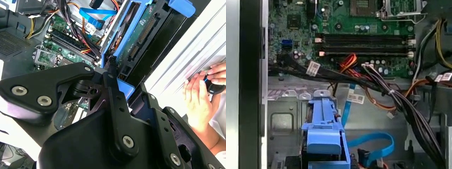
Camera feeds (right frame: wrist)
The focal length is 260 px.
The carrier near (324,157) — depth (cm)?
The carrier near (324,157) sits about 13.2 centimeters away.

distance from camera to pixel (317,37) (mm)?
Pixel (317,37) sits about 385 millimeters away.

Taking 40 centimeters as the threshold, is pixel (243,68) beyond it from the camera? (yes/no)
No

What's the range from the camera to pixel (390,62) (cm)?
It's about 42.1 centimeters away.

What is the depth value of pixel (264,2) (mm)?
Close to 243 millimeters.

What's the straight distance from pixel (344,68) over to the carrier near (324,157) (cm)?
About 22.8 centimeters, straight-line.

